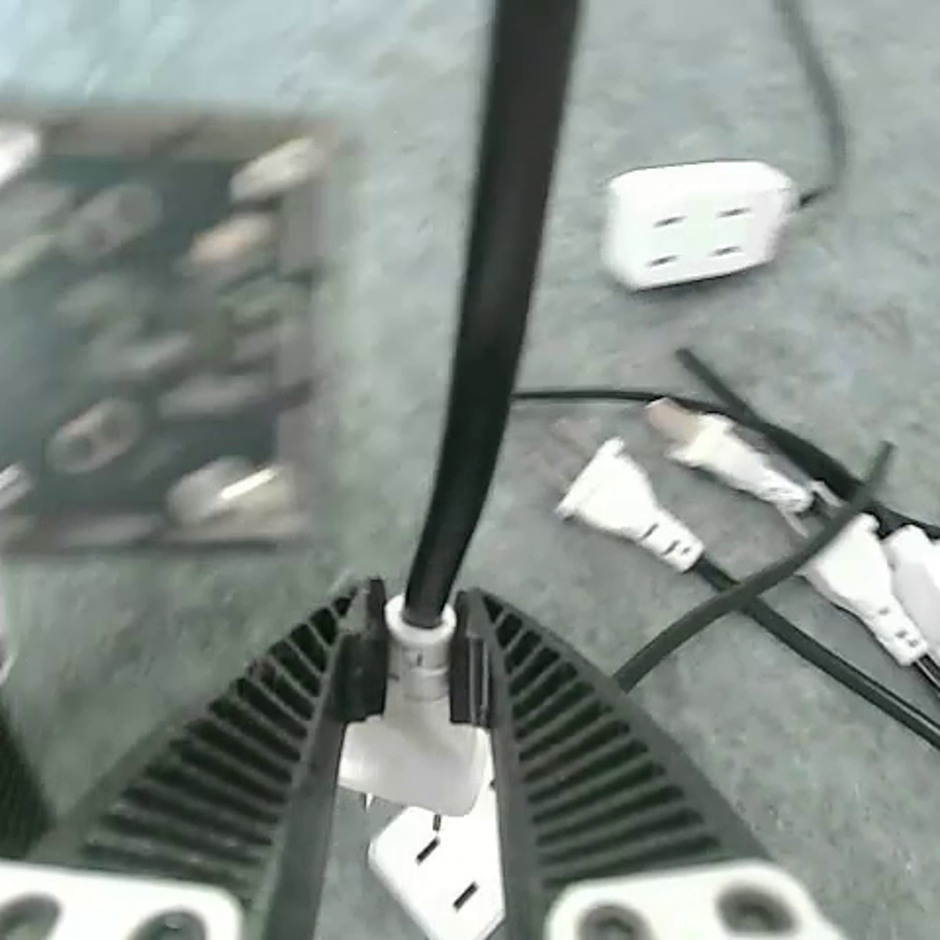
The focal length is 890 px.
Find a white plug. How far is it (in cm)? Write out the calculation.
Position in the image: (692, 220)
Endpoints: (693, 165), (705, 276)
Apparent span = √((705 - 693)² + (276 - 165)²) = 112 px
Physical span ≈ 3.1 cm
Distance = focal length × physical span / apparent span = 890 × 3.1 / 112 = 24.6 cm
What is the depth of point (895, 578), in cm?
23.2
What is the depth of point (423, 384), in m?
0.246
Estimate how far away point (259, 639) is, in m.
0.213
